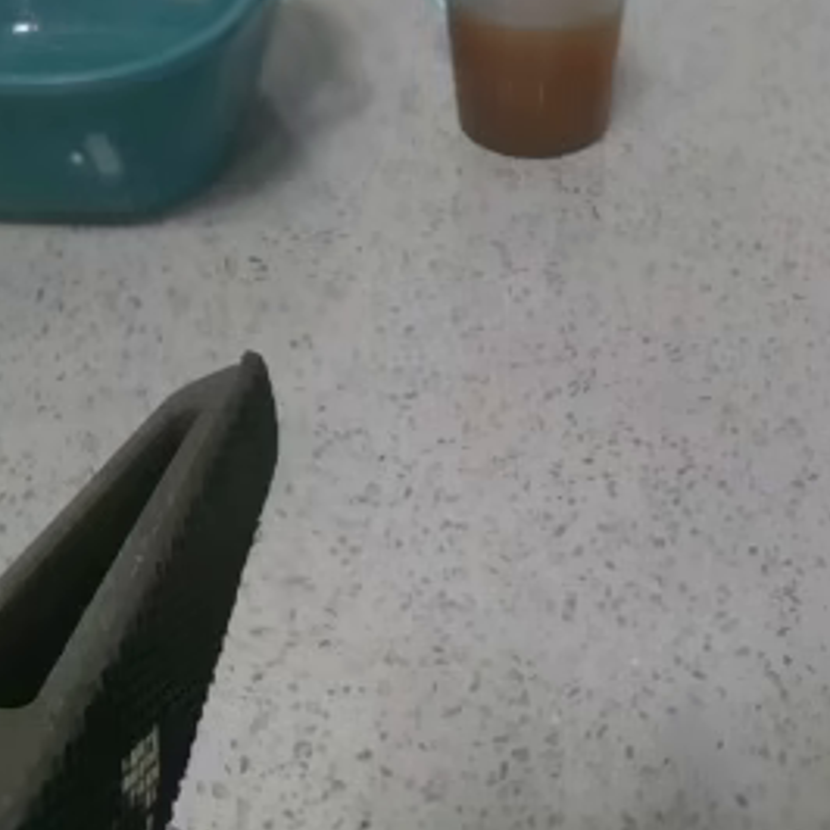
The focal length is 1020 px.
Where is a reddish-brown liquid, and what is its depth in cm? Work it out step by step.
Pixel: (538, 10)
Edge pixels: (454, 59), (613, 59)
Apparent size = 613 - 454 = 159 px
Physical size ≈ 6.8 cm
Depth = focal length × physical size / apparent size = 1020 × 6.8 / 159 = 43.6 cm
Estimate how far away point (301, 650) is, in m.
0.283
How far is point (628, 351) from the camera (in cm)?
37.3
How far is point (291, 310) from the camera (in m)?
0.383
